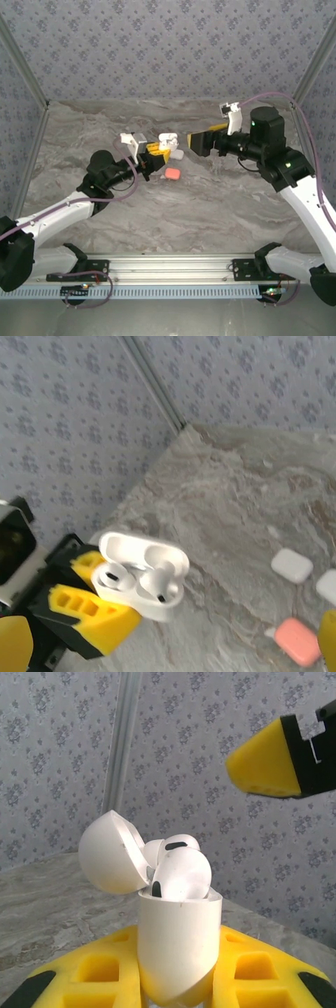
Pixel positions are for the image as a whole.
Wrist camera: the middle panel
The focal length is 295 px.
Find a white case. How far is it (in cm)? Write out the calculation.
Position in the image: (292, 565)
Edges: (275, 555), (308, 575)
Size in the image = √((308 − 275)² + (575 − 555)²) = 39 px
True size ≈ 5.7 cm
Distance = focal length × true size / size in the image = 295 × 5.7 / 39 = 43.1 cm
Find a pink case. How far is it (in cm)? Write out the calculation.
Position in the image: (297, 640)
Edges: (287, 653), (310, 630)
Size in the image = √((310 − 287)² + (653 − 630)²) = 33 px
True size ≈ 4.4 cm
Distance = focal length × true size / size in the image = 295 × 4.4 / 33 = 39.3 cm
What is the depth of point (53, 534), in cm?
77.6
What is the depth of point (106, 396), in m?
0.78
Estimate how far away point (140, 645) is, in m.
0.52
